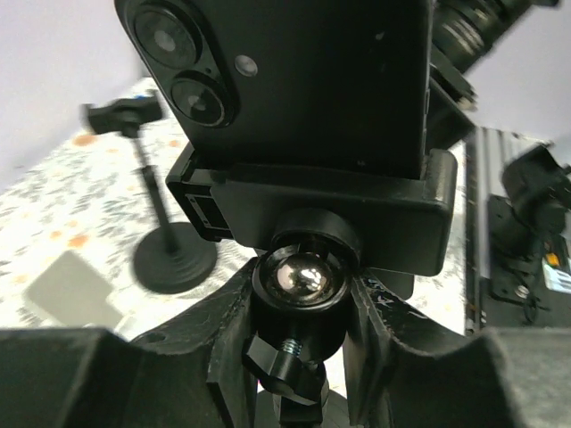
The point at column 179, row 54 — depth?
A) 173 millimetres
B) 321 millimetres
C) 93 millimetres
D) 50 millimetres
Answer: C)
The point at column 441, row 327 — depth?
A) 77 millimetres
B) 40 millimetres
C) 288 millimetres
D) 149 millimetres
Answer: A)
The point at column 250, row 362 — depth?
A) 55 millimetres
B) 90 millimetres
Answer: B)
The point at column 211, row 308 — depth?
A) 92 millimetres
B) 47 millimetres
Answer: A)
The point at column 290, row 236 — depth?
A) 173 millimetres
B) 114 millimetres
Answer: B)
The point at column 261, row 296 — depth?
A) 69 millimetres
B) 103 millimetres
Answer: B)
